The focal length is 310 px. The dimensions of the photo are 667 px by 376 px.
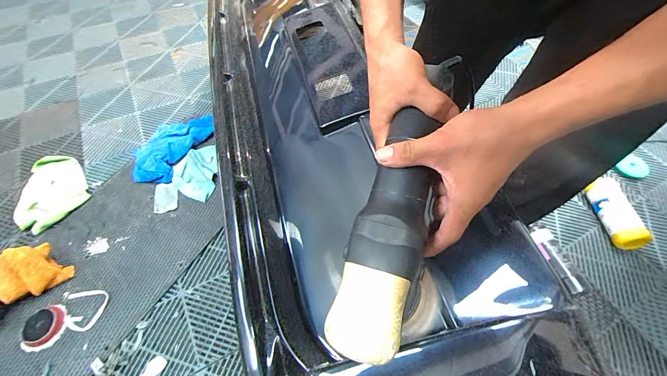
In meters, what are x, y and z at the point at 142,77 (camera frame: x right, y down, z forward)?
(-0.801, -0.464, 1.301)

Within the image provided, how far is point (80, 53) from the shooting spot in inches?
54.66

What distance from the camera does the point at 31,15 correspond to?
156.2 cm

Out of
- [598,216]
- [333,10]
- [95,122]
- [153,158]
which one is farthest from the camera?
[95,122]

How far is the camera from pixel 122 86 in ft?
4.140

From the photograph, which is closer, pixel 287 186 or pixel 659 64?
pixel 659 64

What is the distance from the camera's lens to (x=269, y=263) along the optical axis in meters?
0.378

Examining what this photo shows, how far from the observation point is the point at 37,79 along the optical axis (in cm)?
135.1

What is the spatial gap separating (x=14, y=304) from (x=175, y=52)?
3.524 ft

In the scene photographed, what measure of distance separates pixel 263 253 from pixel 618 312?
3.003 ft

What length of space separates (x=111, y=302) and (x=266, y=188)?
2.138ft

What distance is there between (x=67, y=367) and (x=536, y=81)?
1.079 meters

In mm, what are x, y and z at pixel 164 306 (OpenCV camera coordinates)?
(-430, 302, 785)

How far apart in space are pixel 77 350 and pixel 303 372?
2.429ft

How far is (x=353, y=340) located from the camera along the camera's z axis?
0.779 ft

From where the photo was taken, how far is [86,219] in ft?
3.073

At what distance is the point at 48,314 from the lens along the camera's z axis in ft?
2.552

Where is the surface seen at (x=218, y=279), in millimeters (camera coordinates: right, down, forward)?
(-307, 244, 821)

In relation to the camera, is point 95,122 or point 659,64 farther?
point 95,122

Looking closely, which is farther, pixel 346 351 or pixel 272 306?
pixel 272 306

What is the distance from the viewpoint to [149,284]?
0.814 m

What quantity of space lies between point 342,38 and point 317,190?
298 millimetres

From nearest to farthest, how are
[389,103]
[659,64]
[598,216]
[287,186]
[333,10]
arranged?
[659,64] → [389,103] → [287,186] → [333,10] → [598,216]
